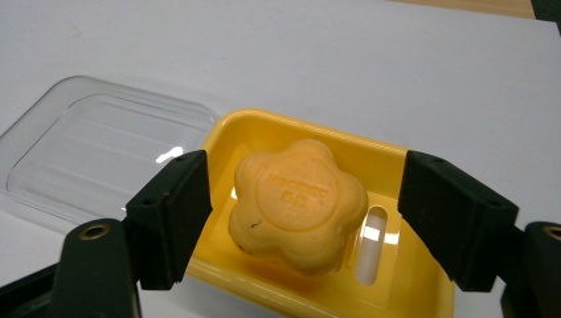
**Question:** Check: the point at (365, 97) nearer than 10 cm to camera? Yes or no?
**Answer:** no

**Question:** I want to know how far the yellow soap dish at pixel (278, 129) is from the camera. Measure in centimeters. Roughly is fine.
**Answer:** Close to 16 cm.

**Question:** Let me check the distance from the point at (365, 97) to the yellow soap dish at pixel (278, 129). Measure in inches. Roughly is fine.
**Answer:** That's roughly 4 in.

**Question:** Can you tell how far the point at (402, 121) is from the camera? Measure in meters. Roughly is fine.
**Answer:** 0.20 m.

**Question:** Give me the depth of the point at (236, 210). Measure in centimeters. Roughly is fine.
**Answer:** It's roughly 13 cm from the lens.

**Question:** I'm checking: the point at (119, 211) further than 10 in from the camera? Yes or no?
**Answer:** no

